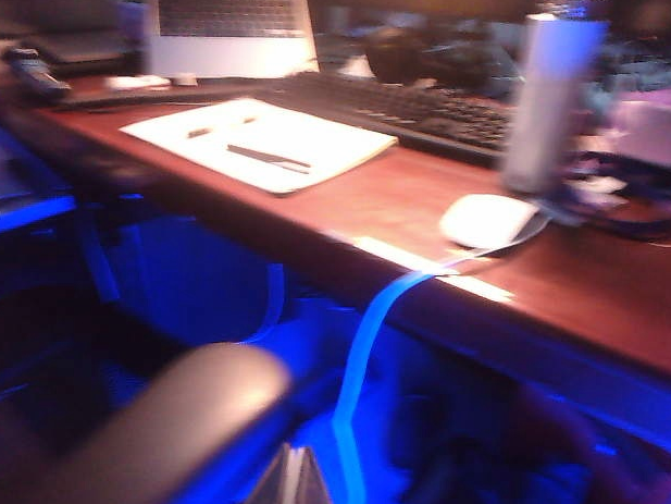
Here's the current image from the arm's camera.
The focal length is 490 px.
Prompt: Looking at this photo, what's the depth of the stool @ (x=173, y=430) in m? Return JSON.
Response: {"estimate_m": 0.323}

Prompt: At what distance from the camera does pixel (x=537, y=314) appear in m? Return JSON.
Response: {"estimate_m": 0.369}

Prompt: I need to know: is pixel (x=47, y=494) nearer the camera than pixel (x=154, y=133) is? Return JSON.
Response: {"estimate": true}

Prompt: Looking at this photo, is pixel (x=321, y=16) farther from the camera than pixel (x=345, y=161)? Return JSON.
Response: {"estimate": true}

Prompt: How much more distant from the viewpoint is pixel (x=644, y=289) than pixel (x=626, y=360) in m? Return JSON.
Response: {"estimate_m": 0.066}

